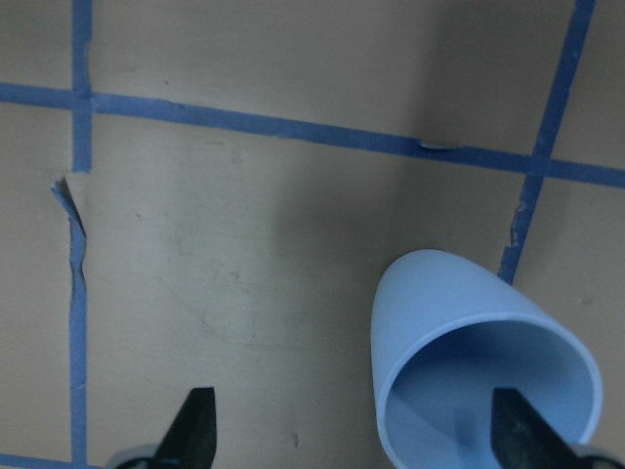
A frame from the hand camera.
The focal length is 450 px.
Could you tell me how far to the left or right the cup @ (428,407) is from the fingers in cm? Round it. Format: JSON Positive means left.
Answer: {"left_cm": -4}
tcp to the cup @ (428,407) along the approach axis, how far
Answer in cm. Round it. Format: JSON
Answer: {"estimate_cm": 5}
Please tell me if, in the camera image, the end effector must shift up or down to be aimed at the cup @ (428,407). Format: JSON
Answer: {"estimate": "down"}
